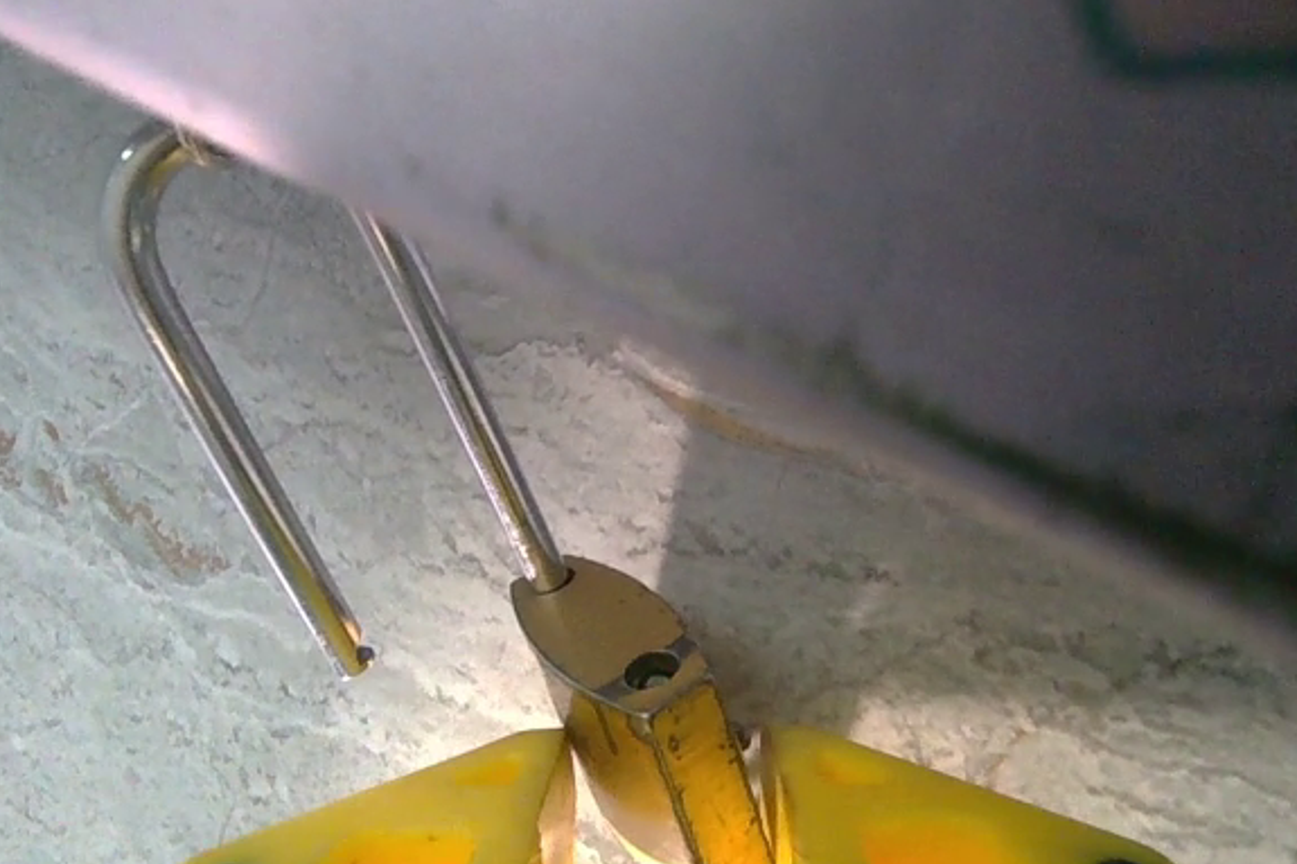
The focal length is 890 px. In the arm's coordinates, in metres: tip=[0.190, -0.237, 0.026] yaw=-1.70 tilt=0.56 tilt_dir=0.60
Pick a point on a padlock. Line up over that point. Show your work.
Padlock: at (648, 723)
Going straight down, the gripper lands at: (659, 776)
Error right in the picture ≈ 0.003 m
Error up in the picture ≈ 0.009 m
Picture right, in the arm's axes = (cos(yaw), sin(yaw)) = (cos(-1.70), sin(-1.70)) = (-0.129, -0.992)
Picture up, in the arm's axes = (-sin(yaw), cos(yaw)) = (0.992, -0.129)
Move = error right × picture right + error up × picture up = 0.003 × (-0.129, -0.992) + 0.009 × (0.992, -0.129) = (0.009, -0.004) m
Target = tip + move = (0.190, -0.237) + (0.009, -0.004) = (0.199, -0.241) m
Distance to move = √(0.009² + (-0.004)²) = 0.010 m
Lined up to begin with (within 0.02 m)? 0.010 < 0.02, so yes
